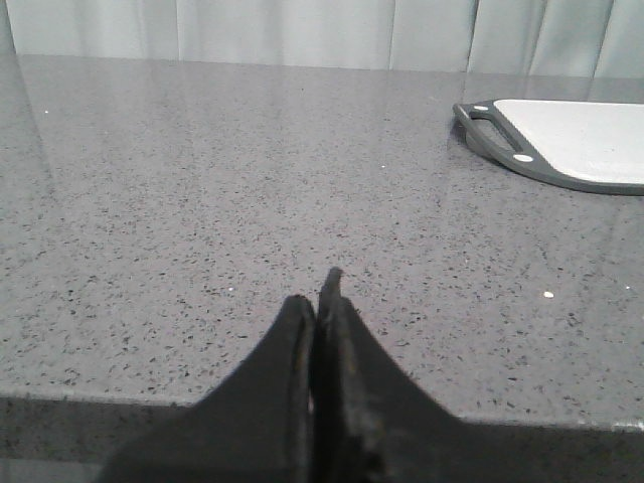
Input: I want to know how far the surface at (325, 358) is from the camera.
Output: 0.104 m
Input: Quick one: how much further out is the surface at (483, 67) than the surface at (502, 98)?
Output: 0.133 m
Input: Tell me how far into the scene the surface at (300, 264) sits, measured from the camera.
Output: 0.270 m
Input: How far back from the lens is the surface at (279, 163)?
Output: 0.400 m
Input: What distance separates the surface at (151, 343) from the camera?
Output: 0.212 m
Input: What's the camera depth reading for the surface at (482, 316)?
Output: 0.235 m
